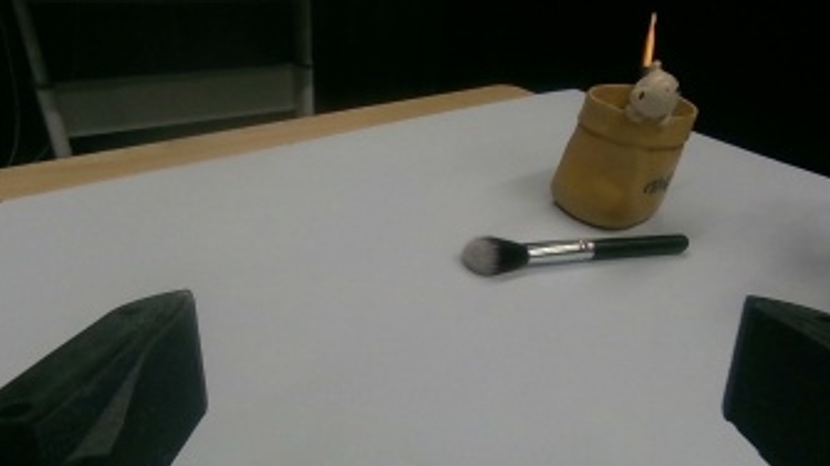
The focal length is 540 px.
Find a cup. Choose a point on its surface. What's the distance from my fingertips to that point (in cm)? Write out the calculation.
Where the fingertips would meet: at (455, 321), depth ≈ 11.4 cm
Cup: at (618, 164), depth ≈ 34.1 cm
Ahead = object depth - fingertip depth = 34.1 - 11.4 = 22.7 cm
Right of the fingertips ≈ 12.3 cm
Down from the fingertips ≈ -8.5 cm
Total distance = sqrt(ahead^2 + right^2 + down^2) = sqrt(22.7^2 + 12.3^2 + (-8.5)^2) = 27.2 cm
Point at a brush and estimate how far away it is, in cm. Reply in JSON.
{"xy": [494, 256], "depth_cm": 30.3}
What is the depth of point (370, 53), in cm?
179.7
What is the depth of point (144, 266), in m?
0.285
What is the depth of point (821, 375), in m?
0.072
